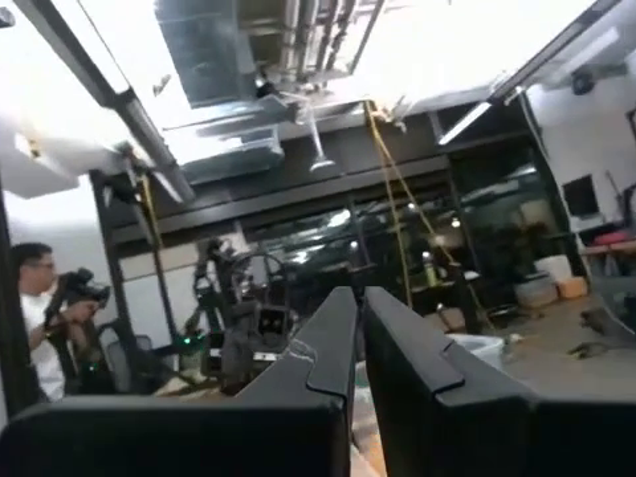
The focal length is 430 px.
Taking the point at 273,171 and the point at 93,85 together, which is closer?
the point at 93,85

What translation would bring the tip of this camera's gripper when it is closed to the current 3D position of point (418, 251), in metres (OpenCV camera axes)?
(1.125, 0.123, 4.760)

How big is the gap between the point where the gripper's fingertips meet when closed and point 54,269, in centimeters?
269.7

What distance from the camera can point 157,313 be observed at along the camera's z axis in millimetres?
4209

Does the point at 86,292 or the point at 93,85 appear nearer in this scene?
the point at 86,292

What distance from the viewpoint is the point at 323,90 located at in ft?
12.337

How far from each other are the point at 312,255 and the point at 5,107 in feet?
9.776

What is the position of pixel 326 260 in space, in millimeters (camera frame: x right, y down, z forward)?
(99, 240, 4795)

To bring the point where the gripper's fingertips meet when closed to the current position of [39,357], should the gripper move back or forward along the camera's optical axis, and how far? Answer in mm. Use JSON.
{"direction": "forward", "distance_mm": 1717}

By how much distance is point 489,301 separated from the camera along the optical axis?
4.836 meters

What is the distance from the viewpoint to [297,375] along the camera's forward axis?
0.063 meters

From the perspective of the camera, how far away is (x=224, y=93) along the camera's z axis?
140.15 inches

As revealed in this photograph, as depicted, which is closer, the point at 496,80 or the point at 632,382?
the point at 632,382

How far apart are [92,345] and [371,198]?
139.70 inches

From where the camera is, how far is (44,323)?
1823 mm

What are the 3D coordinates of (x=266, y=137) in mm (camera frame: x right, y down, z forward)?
(-515, -1032, 4376)

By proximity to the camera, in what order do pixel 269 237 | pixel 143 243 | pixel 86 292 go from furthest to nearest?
pixel 269 237
pixel 143 243
pixel 86 292

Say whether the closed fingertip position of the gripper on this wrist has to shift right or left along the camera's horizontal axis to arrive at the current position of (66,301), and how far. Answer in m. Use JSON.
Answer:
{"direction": "left", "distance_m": 1.121}

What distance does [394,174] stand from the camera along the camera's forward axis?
16.410 ft

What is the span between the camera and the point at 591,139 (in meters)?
4.392

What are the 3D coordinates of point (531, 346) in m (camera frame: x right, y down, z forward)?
(1.949, 0.981, 3.862)

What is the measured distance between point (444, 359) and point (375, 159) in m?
5.096

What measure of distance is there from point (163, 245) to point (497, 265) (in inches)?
147.62

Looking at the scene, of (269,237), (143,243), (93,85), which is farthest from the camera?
(269,237)

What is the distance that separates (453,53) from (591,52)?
1511 millimetres

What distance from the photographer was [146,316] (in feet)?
13.735

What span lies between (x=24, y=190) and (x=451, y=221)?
14.055 ft
